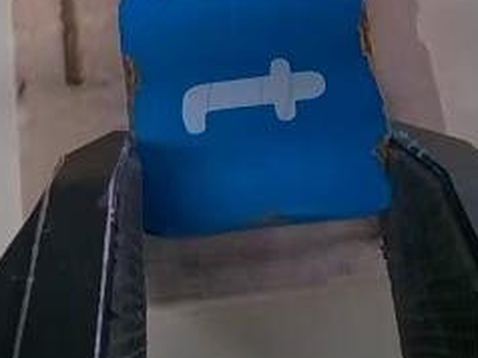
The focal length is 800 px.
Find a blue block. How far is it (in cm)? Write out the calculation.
Location: (272, 147)
Edge pixels: (133, 117), (376, 85)
Apparent size = √((376 - 133)² + (117 - 85)²) = 245 px
Actual size ≈ 3.0 cm
Depth = focal length · actual size / apparent size = 800 · 3.0 / 245 = 9.8 cm
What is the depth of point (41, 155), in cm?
11.7
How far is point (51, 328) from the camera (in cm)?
6.4
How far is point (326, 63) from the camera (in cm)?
9.9
